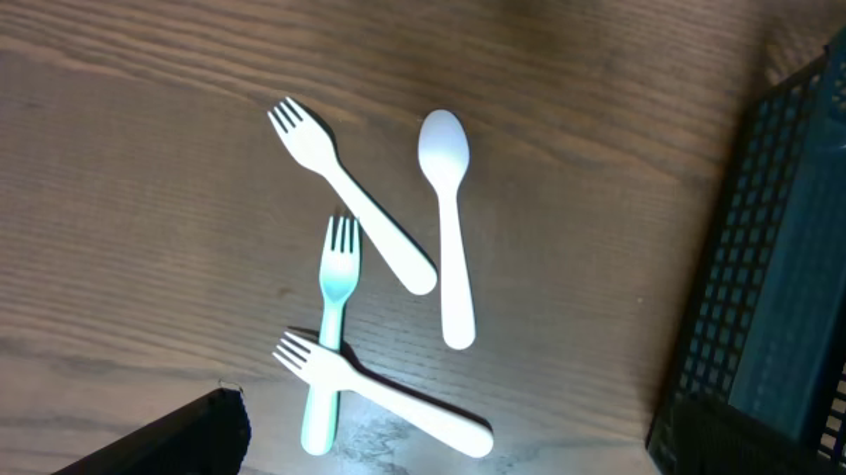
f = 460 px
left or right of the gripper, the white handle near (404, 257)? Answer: left
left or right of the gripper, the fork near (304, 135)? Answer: left
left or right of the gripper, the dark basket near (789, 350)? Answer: right
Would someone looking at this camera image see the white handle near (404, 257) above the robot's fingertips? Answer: yes
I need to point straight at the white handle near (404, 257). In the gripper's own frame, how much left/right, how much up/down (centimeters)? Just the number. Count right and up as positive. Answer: [-3.3, -6.5]
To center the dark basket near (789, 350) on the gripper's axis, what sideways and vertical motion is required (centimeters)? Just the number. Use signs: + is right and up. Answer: [23.5, -12.8]
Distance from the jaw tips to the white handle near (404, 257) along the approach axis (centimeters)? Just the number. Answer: 20.3
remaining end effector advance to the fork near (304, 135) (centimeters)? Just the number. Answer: 23.2
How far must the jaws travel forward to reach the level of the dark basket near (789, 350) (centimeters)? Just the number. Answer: 18.4
